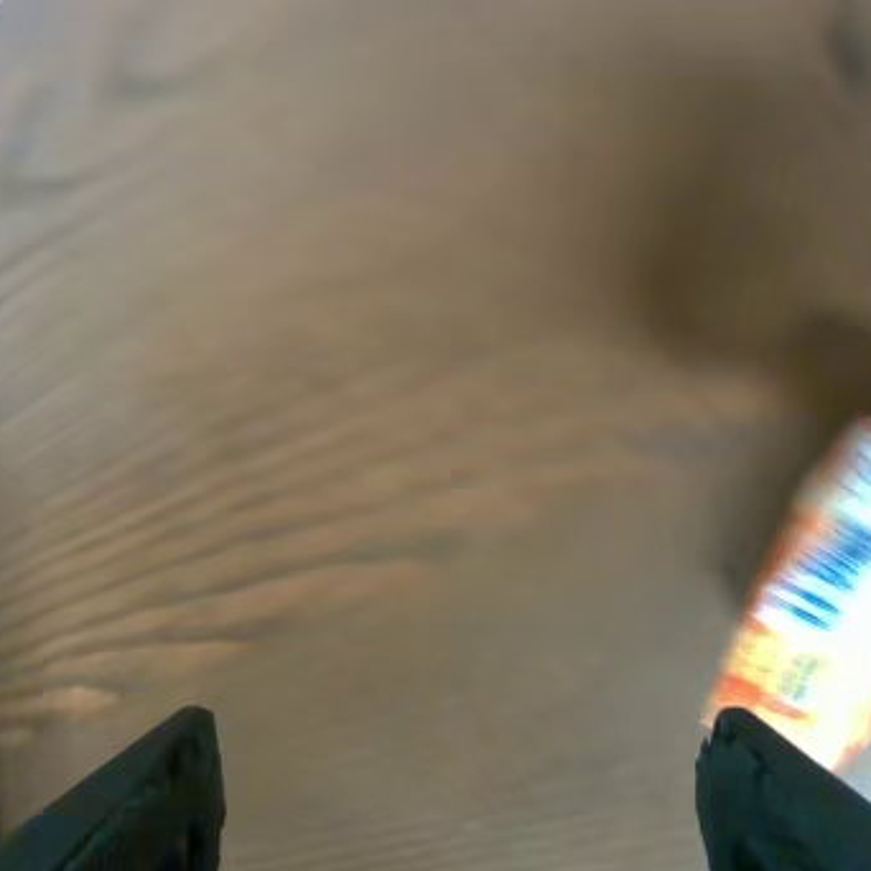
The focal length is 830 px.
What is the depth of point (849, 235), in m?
0.216
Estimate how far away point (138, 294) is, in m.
0.349
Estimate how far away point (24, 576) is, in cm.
37.9
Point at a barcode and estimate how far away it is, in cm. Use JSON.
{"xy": [821, 581], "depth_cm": 16.9}
